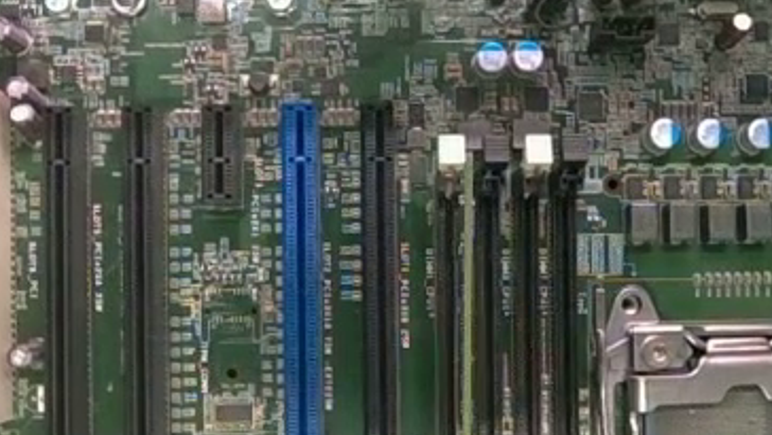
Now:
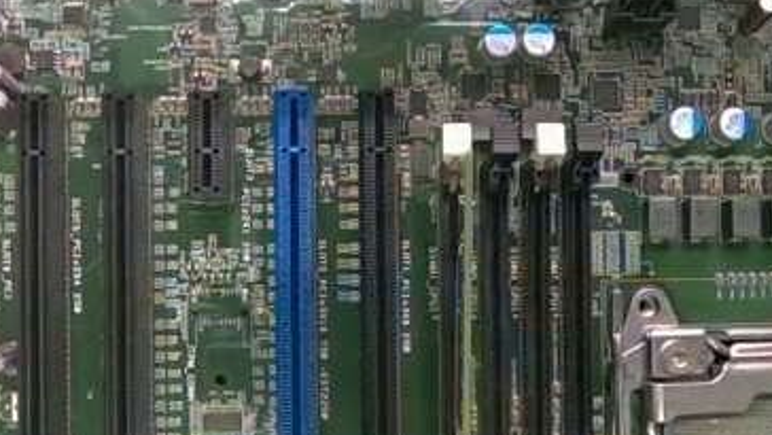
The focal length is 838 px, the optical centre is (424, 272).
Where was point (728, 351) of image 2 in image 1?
[705, 346]
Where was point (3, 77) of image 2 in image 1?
[30, 92]
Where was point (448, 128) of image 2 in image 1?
[443, 138]
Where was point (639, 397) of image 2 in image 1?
[622, 389]
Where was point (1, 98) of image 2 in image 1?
[28, 111]
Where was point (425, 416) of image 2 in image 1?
[422, 407]
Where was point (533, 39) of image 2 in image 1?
[522, 55]
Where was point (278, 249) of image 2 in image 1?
[286, 251]
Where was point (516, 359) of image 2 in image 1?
[507, 354]
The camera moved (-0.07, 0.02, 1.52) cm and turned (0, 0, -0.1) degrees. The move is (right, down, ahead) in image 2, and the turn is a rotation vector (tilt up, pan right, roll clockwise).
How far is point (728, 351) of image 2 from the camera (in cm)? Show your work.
Match in image 1: (705, 346)
Lens distortion: small
Without the rotation = (705, 346) rotated by (0, 0, 0.1) degrees = (705, 346)
Shift in x = 705 - 728 = -23 px
Pixels from centre = 705 - 424 = 281 px
Depth = (focal length × move right - pixels from centre × move ahead) / shift = (838 × (-0.07) - 281 × 1.52) / (-23) = (-58.66 - 427.12) / (-23) = -485.78 / (-23) = 21.1 cm
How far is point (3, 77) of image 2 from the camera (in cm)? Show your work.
Match in image 1: (30, 92)
Lens distortion: small
Without the rotation = (30, 92) rotated by (0, 0, 0.1) degrees = (30, 91)
Shift in x = 30 - 3 = 27 px
Pixels from centre = 30 - 424 = -394 px
Depth = (focal length × move right - pixels from centre × move ahead) / shift = (838 × (-0.07) - (-394) × 1.52) / 27 = (-58.66 - (-598.88)) / 27 = 540.22 / 27 = 20.0 cm
